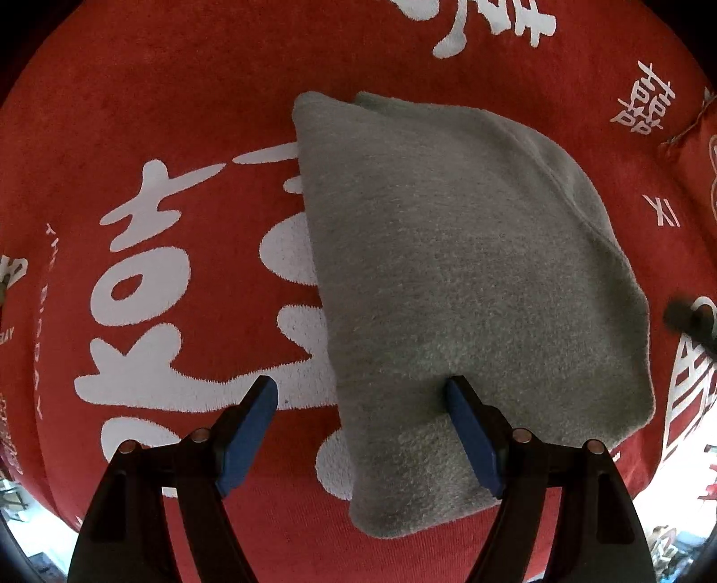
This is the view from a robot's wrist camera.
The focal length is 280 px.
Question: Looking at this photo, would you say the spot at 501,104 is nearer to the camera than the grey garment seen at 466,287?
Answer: No.

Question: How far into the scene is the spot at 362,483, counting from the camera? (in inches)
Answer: About 3.9 in.

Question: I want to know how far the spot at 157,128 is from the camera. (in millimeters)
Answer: About 162 mm.

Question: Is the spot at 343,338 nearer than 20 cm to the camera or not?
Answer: Yes.

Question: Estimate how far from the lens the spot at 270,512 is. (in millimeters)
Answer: About 122 mm.

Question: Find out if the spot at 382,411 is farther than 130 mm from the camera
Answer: No.

